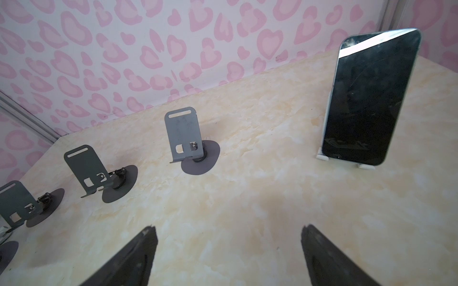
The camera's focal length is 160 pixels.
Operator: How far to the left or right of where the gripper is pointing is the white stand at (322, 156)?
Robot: right by 14.4 cm
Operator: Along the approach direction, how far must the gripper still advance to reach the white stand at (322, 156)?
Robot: 14.2 cm
